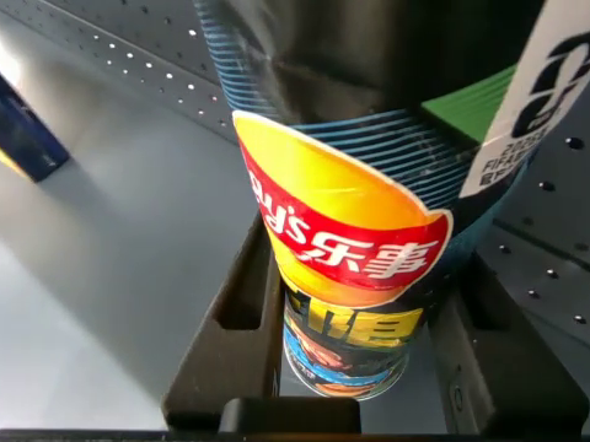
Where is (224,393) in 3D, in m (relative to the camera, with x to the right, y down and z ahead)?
(-0.012, 0.031, 0.073)

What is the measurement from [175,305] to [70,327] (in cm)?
7.3

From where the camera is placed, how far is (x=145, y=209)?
0.332 meters

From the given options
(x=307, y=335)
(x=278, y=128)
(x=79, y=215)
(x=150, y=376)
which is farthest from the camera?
(x=79, y=215)

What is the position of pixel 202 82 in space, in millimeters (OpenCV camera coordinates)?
(-69, -104, 307)

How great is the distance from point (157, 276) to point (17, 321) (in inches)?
3.92

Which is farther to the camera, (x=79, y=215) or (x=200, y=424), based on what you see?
(x=79, y=215)

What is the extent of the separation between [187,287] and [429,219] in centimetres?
25.1

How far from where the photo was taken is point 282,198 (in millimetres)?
66

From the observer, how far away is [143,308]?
11.23 inches

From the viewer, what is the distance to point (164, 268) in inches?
11.90

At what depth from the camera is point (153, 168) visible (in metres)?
0.349

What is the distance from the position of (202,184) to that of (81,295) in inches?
4.66

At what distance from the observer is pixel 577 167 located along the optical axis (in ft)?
0.435

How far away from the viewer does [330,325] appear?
9.3 cm

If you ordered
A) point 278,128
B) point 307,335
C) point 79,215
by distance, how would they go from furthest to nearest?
point 79,215
point 307,335
point 278,128

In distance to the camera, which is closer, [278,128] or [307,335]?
[278,128]

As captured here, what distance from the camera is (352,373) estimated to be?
0.380ft

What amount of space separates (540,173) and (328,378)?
0.360 ft

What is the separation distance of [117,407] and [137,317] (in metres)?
0.057

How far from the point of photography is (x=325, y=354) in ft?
0.355

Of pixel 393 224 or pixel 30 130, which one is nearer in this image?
pixel 393 224

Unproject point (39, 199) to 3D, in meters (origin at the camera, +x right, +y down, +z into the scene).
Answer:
(-0.211, -0.018, 0.349)
